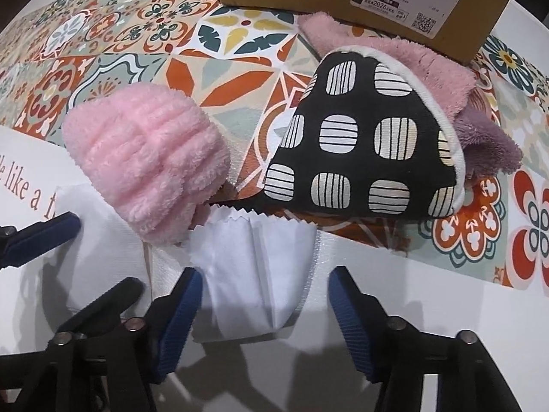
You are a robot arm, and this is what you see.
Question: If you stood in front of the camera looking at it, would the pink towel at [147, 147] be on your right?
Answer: yes

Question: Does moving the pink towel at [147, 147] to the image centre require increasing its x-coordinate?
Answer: yes

